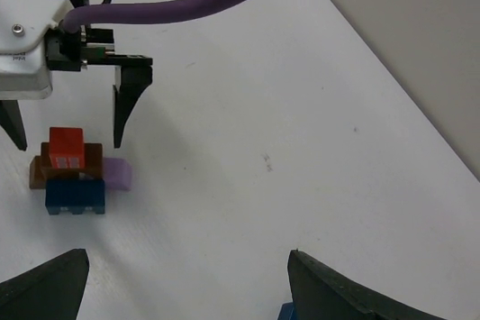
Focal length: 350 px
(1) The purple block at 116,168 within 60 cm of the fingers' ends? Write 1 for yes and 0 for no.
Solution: 1
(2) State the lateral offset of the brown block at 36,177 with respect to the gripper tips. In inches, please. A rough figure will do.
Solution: left: 7 in
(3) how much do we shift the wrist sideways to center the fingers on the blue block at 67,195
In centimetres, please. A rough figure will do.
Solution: left: 13 cm
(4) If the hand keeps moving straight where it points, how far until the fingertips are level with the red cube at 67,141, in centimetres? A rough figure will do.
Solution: 18 cm
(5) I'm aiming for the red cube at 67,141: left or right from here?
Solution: left
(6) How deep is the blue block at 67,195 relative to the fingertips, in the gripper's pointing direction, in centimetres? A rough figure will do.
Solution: 17 cm
